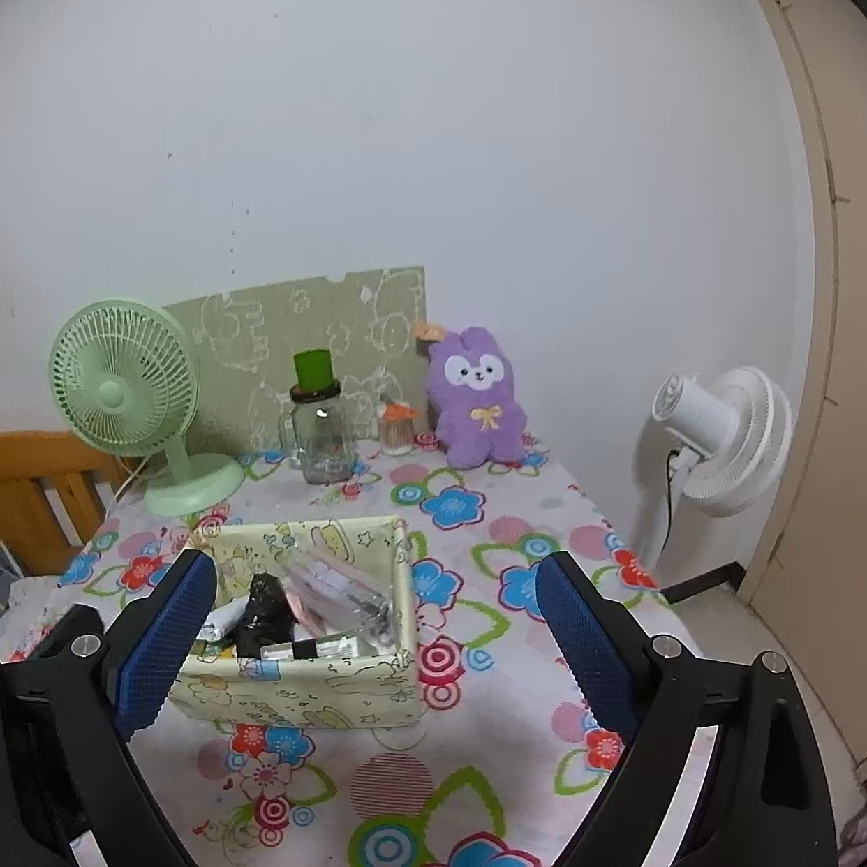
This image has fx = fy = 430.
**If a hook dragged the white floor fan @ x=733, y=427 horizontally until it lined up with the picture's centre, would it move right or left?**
left

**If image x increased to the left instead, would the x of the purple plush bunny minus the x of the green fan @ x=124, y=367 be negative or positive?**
negative

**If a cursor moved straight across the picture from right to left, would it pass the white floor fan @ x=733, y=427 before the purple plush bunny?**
yes

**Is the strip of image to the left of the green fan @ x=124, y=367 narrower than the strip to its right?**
yes

